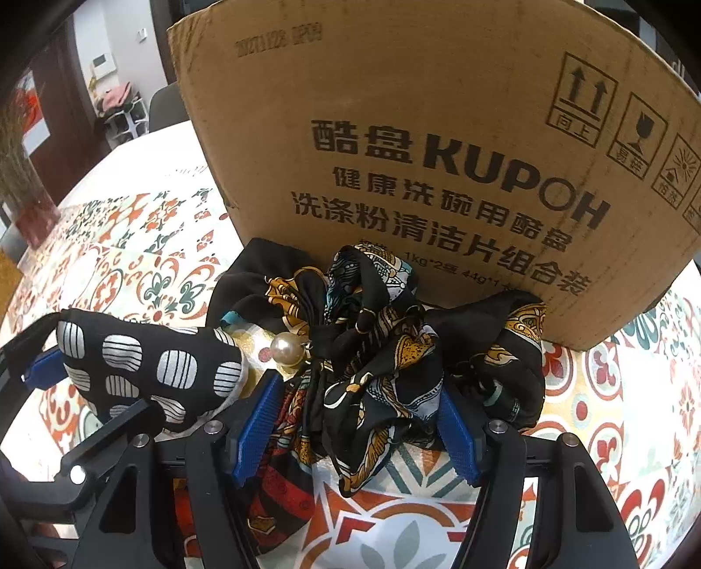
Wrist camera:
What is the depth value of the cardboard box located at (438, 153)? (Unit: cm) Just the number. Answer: 7.0
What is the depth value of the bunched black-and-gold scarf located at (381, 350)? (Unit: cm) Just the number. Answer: 9.4
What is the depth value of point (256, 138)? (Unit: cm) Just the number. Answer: 8.6
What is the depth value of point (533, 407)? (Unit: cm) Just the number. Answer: 8.3
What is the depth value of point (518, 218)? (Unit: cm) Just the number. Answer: 7.6
